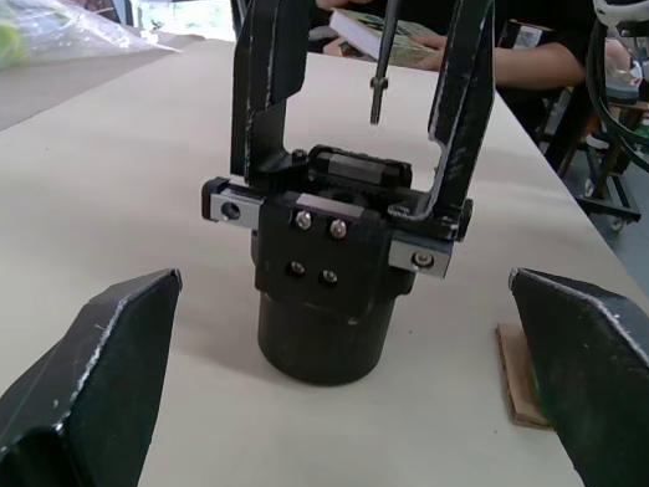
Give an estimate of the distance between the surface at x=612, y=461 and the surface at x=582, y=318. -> 0.8 inches
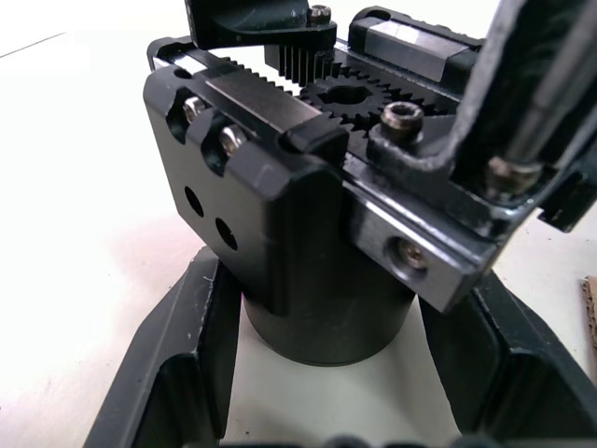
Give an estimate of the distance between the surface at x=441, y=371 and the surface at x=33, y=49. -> 10.8 inches
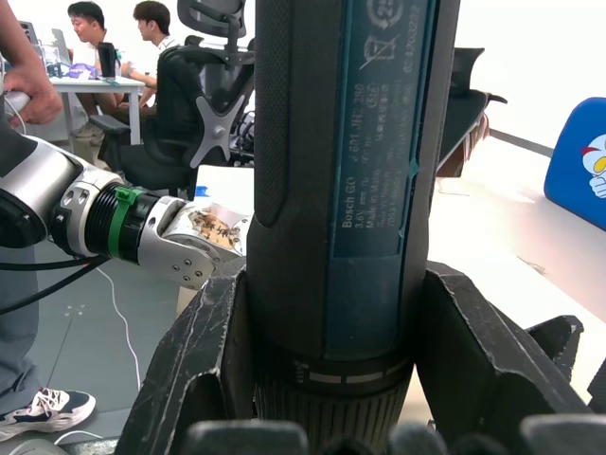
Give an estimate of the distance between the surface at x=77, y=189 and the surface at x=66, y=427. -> 40.7 inches
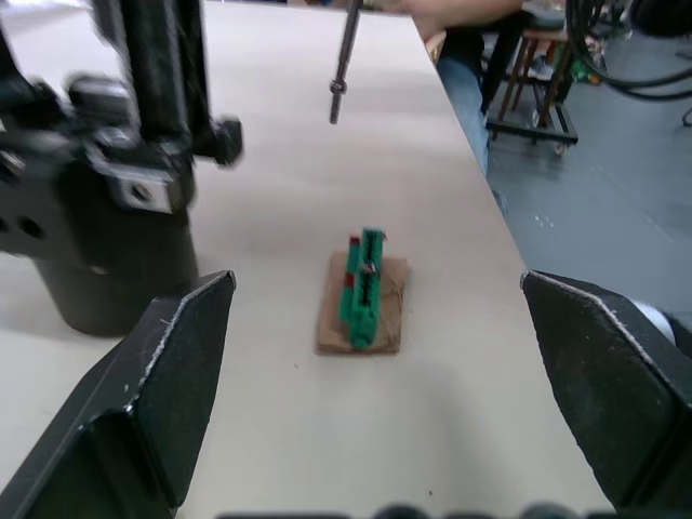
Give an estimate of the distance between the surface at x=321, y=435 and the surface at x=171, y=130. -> 3.5 inches
